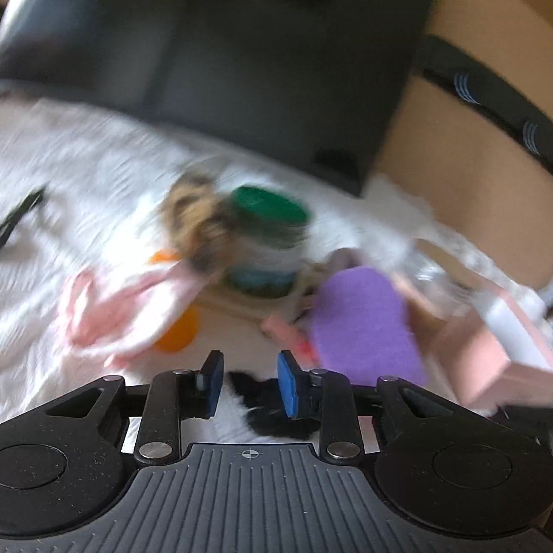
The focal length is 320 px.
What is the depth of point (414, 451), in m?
0.055
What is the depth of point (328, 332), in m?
0.203
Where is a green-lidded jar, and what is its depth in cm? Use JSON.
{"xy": [272, 223], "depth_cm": 23.0}
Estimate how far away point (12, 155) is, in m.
0.279
